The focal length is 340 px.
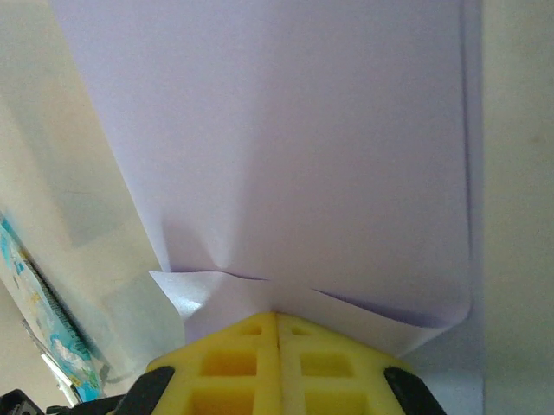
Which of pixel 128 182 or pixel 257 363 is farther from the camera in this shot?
pixel 128 182

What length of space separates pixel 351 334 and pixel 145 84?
0.08m

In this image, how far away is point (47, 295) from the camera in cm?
27.6

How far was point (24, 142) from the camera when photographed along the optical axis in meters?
0.16

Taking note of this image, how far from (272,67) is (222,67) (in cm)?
1.3

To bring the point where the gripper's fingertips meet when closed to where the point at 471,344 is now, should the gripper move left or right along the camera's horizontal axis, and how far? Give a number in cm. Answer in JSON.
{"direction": "right", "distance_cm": 3.3}

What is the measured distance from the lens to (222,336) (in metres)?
0.08

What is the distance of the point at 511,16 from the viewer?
3.8 centimetres

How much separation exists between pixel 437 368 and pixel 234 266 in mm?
54

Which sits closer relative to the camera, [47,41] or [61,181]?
[47,41]

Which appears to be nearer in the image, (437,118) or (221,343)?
(437,118)

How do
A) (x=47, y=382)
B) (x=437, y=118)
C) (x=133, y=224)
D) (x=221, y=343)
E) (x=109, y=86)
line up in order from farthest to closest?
(x=47, y=382)
(x=133, y=224)
(x=109, y=86)
(x=221, y=343)
(x=437, y=118)

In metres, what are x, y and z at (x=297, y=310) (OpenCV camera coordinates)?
(0.006, 0.026, 0.086)

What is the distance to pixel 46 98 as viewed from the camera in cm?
12.6

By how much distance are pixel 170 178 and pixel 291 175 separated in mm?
43

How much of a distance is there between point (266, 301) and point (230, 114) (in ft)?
0.17

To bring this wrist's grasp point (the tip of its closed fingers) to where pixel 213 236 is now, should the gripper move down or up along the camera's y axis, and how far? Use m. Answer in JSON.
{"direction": "up", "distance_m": 0.026}

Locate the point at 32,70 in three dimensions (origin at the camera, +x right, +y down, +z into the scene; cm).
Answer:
(-8.9, -5.0, 12.3)

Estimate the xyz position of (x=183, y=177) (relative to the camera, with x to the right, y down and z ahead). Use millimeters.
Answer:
(-25, -8, 92)

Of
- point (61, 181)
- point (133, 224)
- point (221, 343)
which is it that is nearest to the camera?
point (221, 343)

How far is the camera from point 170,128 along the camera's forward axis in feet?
0.28

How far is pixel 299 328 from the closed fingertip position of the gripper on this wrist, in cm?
1.4

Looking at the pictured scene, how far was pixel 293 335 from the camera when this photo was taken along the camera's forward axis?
7.6cm

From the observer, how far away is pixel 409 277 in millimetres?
61

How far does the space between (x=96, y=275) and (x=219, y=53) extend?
160 mm

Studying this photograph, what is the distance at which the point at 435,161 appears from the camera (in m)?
0.05

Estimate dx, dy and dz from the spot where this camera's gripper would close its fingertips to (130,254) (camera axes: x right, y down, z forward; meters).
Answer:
(-0.061, -0.014, 0.046)
